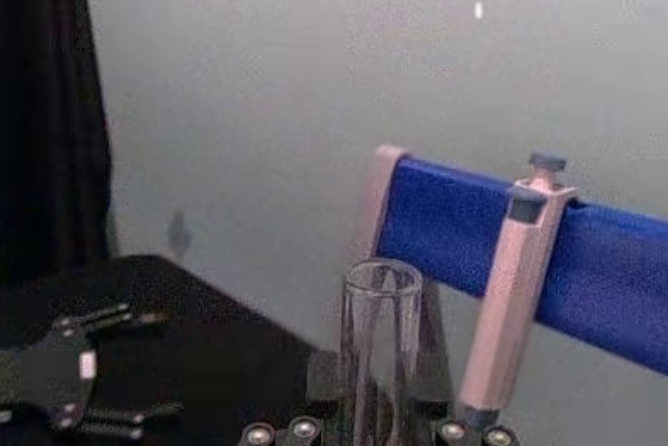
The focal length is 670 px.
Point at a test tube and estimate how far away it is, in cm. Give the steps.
Position in the image: (374, 411)
Endpoints: (341, 382), (409, 385)
Span in pixels = sqrt((409 - 341)**2 + (385 - 382)**2) = 68 px
Actual span ~ 1.4 cm
Distance = focal length * actual span / span in pixels = 670 * 1.4 / 68 = 13.8 cm
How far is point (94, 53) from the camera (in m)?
1.002
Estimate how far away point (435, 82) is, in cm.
54.0
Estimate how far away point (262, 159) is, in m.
0.742
